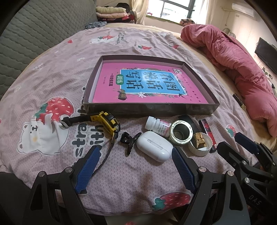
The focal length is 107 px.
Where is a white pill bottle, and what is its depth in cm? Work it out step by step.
Pixel: (156, 124)
Edges: (146, 122), (168, 130)
Apparent size = √((168 - 146)² + (130 - 122)²) = 23 px
Real size ≈ 4.2 cm
Distance = focal length × real size / apparent size = 107 × 4.2 / 23 = 19.5 cm
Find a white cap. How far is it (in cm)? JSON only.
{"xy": [200, 152], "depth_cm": 16.0}
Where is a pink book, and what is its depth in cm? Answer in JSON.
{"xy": [149, 83], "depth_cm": 26.2}
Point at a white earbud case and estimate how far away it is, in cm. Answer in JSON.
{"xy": [154, 149], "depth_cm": 15.4}
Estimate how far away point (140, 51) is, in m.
0.41
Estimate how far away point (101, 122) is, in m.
0.18
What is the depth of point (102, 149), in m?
0.16
